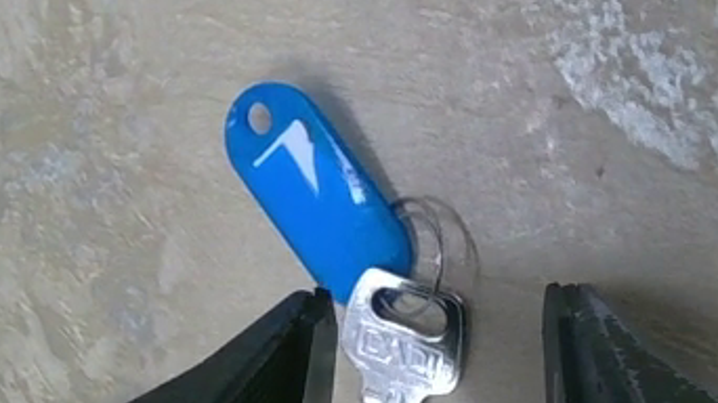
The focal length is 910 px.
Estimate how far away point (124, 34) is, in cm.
20.3
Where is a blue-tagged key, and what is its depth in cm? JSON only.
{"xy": [326, 208], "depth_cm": 16.9}
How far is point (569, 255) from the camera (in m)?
0.155
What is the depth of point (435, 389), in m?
0.165
